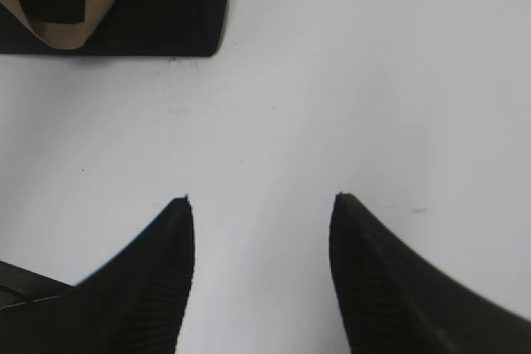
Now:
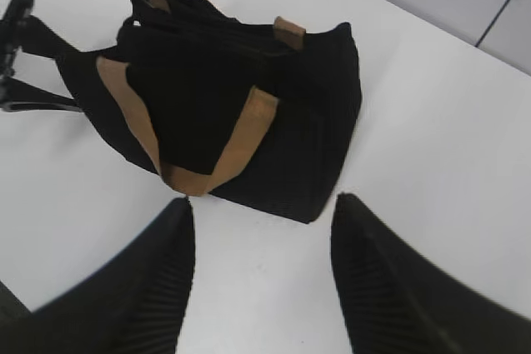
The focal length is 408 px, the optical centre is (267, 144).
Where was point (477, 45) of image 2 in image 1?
out of view
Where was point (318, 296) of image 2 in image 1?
[237, 116]
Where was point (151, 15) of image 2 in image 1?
out of view
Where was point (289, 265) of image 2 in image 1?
[201, 98]
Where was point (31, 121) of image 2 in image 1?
out of view
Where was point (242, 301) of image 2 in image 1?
[163, 144]
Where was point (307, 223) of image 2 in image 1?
[207, 56]
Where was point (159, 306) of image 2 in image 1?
on the gripper
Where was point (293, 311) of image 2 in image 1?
[217, 137]
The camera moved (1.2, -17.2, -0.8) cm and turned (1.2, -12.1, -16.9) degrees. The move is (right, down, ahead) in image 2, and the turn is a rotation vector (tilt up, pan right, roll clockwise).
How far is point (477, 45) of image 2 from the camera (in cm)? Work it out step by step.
Same point in image 1: out of view, so can't triangulate
Estimated depth ≈ 52.5 cm
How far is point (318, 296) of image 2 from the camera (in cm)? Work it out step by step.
Same point in image 1: (237, 116)
Lens distortion: small
Corrected for the turn = (237, 116) rotated by (-1.2, 12.1, 16.9) degrees = (331, 129)
Disparity in y = 129 - 296 = -167 px
Pixels from centre = 129 - 144 = -15 px
Depth = (focal length · move down - pixels from centre · move ahead) / disparity = (408 · (-17.2) - (-15) · (-0.8)) / (-167) = (-7017.6 - 12) / (-167) = -7029.6 / (-167) = 42.1 cm
